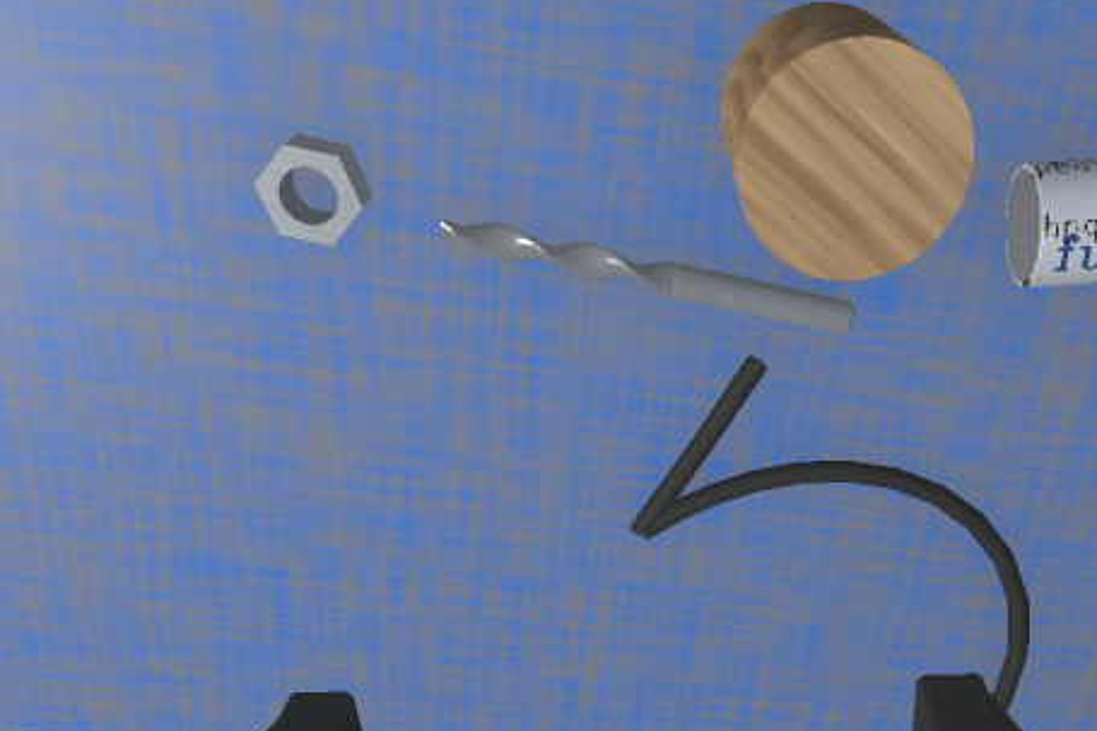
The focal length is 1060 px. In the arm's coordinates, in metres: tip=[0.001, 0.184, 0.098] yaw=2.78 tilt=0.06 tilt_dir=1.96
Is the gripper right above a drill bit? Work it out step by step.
Drill bit: pixel (661, 276)
Spot straight below the gripper: (646, 244)
Error right in the picture: about 0.003 m
Error up in the picture: about -0.005 m
Picture right, in the arm's axes = (cos(yaw), sin(yaw)) = (cos(2.78), sin(2.78)) = (-0.935, 0.354)
Picture up, in the arm's axes = (-sin(yaw), cos(yaw)) = (-0.354, -0.935)
Move = error right * picture right + error up * picture up = 0.003 * (-0.935, 0.354) + (-0.005) * (-0.354, -0.935) = (-0.001, 0.006) m
New position = tip + move = (0.001, 0.184) + (-0.001, 0.006) = (0.000, 0.190) m
Distance to move = sqrt((-0.001)^2 + 0.006^2) = 0.006 m
Lined up (within 0.02 m)? 0.006 < 0.02, so yes
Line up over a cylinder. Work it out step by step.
Cylinder: pixel (845, 141)
Spot straight below the gripper: (646, 244)
Error right in the picture: about 0.037 m
Error up in the picture: about 0.032 m
Picture right, in the arm's axes = (cos(yaw), sin(yaw)) = (cos(2.78), sin(2.78)) = (-0.935, 0.354)
Picture up, in the arm's axes = (-sin(yaw), cos(yaw)) = (-0.354, -0.935)
Move = error right * picture right + error up * picture up = 0.037 * (-0.935, 0.354) + 0.032 * (-0.354, -0.935) = (-0.046, -0.017) m
New position = tip + move = (0.001, 0.184) + (-0.046, -0.017) = (-0.045, 0.167) m
Distance to move = sqrt((-0.046)^2 + (-0.017)^2) = 0.049 m
Lined up to begin with (within 0.02 m)? 0.049 >= 0.02, so no
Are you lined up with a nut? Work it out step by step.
Nut: pixel (295, 208)
Spot straight below the gripper: (646, 244)
Error right in the picture: about -0.075 m
Error up in the picture: about 0.014 m
Picture right, in the arm's axes = (cos(yaw), sin(yaw)) = (cos(2.78), sin(2.78)) = (-0.935, 0.354)
Picture up, in the arm's axes = (-sin(yaw), cos(yaw)) = (-0.354, -0.935)
Move = error right * picture right + error up * picture up = -0.075 * (-0.935, 0.354) + 0.014 * (-0.354, -0.935) = (0.065, -0.040) m
New position = tip + move = (0.001, 0.184) + (0.065, -0.040) = (0.066, 0.144) m
Distance to move = sqrt(0.065^2 + (-0.040)^2) = 0.076 m
Lined up (within 0.02 m)? 0.076 >= 0.02, so no
